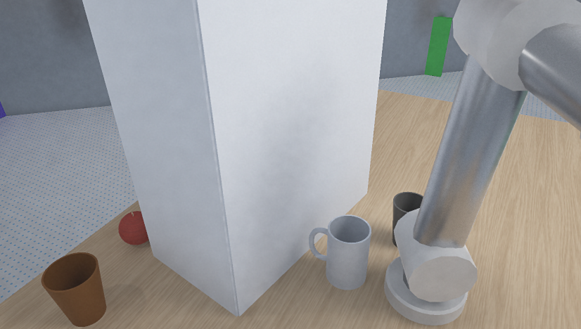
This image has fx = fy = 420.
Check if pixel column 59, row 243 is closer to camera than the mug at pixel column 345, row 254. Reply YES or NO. NO
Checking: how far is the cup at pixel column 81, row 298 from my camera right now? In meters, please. 0.647
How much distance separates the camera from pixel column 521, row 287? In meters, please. 0.743
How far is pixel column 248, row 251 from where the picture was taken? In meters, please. 0.656
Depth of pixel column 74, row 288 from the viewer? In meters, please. 0.628
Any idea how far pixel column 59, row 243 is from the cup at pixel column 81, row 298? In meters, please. 1.586
